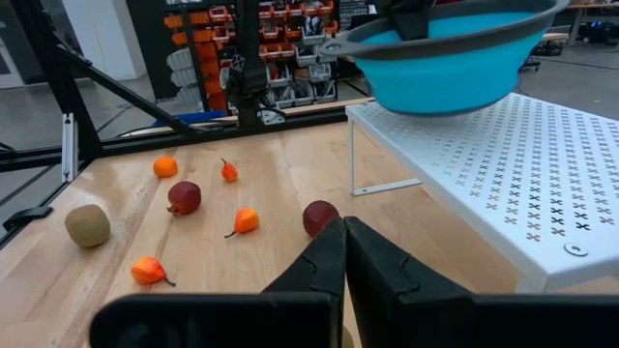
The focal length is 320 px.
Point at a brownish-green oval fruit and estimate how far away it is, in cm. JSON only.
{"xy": [87, 222], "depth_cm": 40.6}
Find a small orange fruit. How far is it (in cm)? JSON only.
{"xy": [164, 165], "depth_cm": 58.7}
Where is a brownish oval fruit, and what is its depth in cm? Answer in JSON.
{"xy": [321, 212], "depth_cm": 38.3}
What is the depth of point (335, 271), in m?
0.067
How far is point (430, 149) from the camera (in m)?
0.283
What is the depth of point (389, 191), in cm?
48.4
